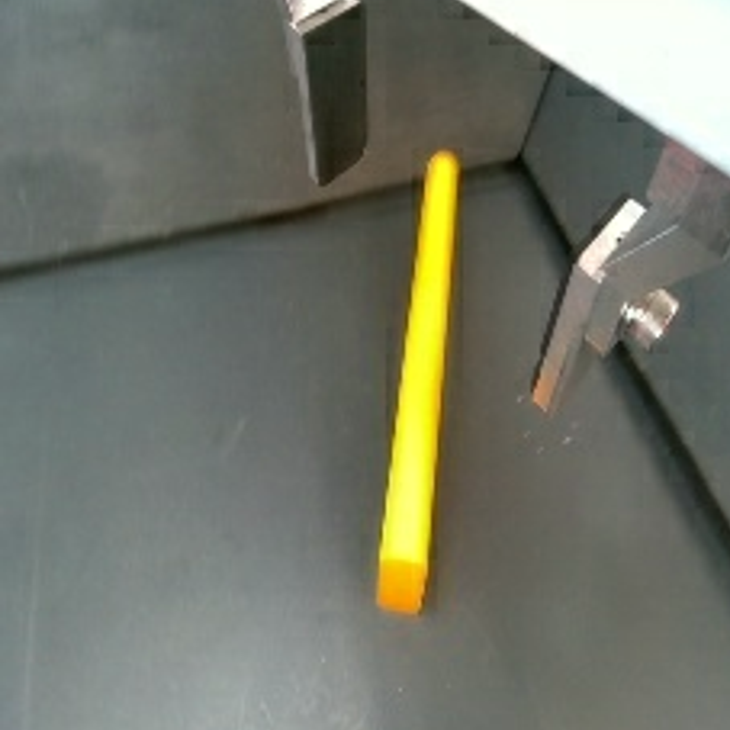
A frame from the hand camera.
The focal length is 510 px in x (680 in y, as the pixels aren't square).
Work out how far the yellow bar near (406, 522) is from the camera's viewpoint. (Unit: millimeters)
154 mm
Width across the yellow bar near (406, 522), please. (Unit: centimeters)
1.4 cm
